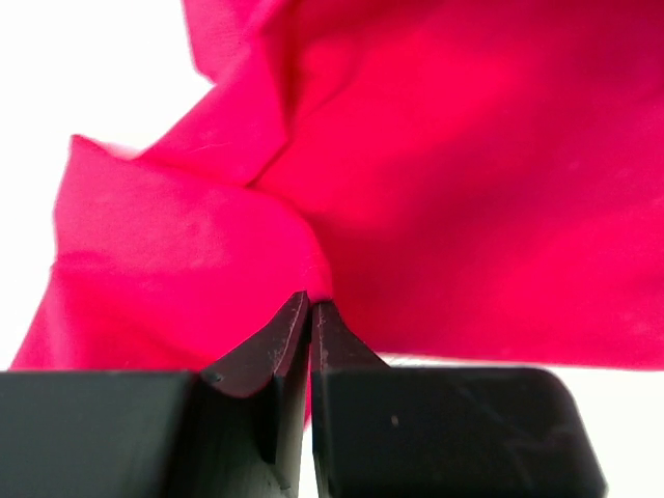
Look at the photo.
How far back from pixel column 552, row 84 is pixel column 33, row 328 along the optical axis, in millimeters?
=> Approximately 44 millimeters
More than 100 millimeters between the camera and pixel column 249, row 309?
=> Yes
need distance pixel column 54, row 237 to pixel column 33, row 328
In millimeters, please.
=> Approximately 52 millimeters
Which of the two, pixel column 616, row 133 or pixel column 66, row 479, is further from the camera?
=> Pixel column 616, row 133
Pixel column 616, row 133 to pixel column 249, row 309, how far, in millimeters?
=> Approximately 182 millimeters
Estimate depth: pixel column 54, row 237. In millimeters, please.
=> Approximately 211 millimeters
